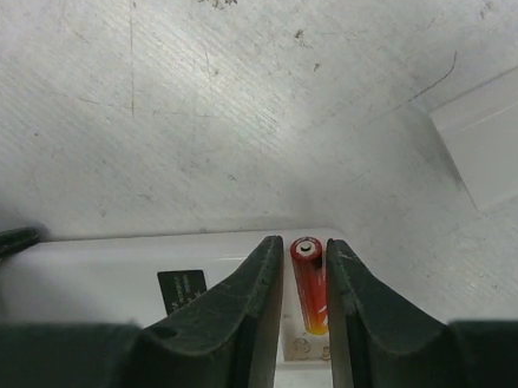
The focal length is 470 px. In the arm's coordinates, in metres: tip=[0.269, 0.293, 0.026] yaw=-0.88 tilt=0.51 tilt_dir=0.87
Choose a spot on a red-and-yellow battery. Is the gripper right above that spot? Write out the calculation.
Red-and-yellow battery: at (307, 252)
Spot straight below the gripper: (302, 246)
Error right in the image ≈ 0.002 m
Error up in the image ≈ -0.001 m
Image right, in the arm's axes = (cos(yaw), sin(yaw)) = (cos(-0.88), sin(-0.88)) = (0.637, -0.771)
Image up, in the arm's axes = (-sin(yaw), cos(yaw)) = (0.771, 0.637)
Move = error right × image right + error up × image up = 0.002 × (0.637, -0.771) + (-0.001) × (0.771, 0.637) = (0.001, -0.002) m
Goal = tip + move = (0.269, 0.293) + (0.001, -0.002) = (0.270, 0.291) m
Length of the move = √(0.001² + (-0.002)²) = 0.002 m
Lined up (within 0.02 m)? 0.002 < 0.02, so yes
